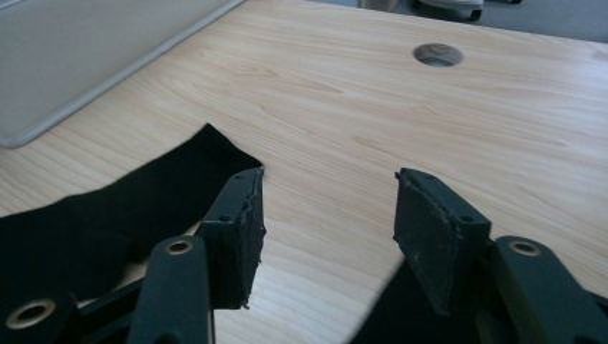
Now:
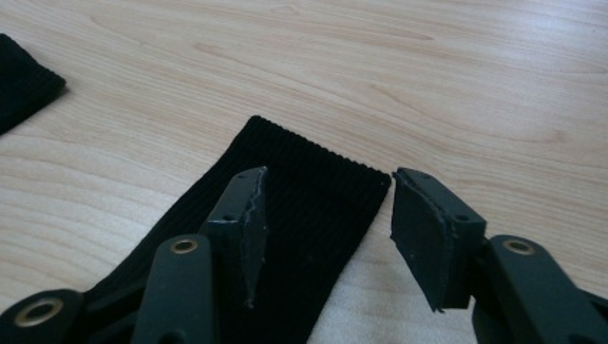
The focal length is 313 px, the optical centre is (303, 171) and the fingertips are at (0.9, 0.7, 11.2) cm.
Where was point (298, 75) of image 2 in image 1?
[452, 172]
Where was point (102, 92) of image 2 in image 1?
[289, 176]
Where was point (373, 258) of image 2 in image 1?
out of view
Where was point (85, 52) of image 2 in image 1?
[265, 138]
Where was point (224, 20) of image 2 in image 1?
[373, 116]
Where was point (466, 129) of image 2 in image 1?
out of view
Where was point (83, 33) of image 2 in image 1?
[259, 121]
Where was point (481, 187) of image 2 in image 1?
out of view
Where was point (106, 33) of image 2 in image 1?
[277, 122]
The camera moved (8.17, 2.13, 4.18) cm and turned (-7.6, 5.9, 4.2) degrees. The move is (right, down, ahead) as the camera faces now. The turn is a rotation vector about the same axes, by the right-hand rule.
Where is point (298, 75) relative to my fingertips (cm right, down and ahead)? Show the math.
Match in image 1: (452, 172)
Lens distortion: small
With the camera's turn undone = (452, 172) rotated by (7.6, -5.9, -4.2) degrees = (414, 122)
Disparity in x = 414 - 298 = 116 px
Pixels from centre = 414 - 303 = 111 px
Depth = (focal length · move right - pixels from centre · move ahead) / disparity = (313 · 8.17 - 111 · 4.18) / 116 = (2557.21 - 463.98) / 116 = 2093.23 / 116 = 18.0 cm
Right of the camera = (x - centre x) · depth / focal length = (298 - 303) · 18.0 / 313 = -0.3 cm
Down from the camera = (y - centre y) · depth / focal length = (75 - 171) · 18.0 / 313 = -5.5 cm
Offset = (right, down, depth) - fingertips = (-0.3, -5.5, 18.0) - (0.9, 0.7, 11.2) = (-1.2, -6.2, 6.8) cm
Is that point where the fingertips would close? no
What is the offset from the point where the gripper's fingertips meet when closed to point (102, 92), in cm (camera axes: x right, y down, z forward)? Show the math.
Match in image 1: (289, 176)
Lens distortion: small
With the camera's turn undone = (289, 176) rotated by (7.6, -5.9, -4.2) degrees = (255, 136)
Disparity in x = 255 - 102 = 153 px
Pixels from centre = 255 - 303 = -48 px
Depth = (focal length · move right - pixels from centre · move ahead) / disparity = (313 · 8.17 - (-48) · 4.18) / 153 = (2557.21 - (-200.64)) / 153 = 2757.85 / 153 = 18.0 cm
Right of the camera ≈ -11.7 cm
Down from the camera ≈ -4.6 cm
Offset = (right, down, depth) - fingertips = (-11.7, -4.6, 18.0) - (0.9, 0.7, 11.2) = (-12.6, -5.3, 6.8) cm
Is that point where the fingertips would close? no
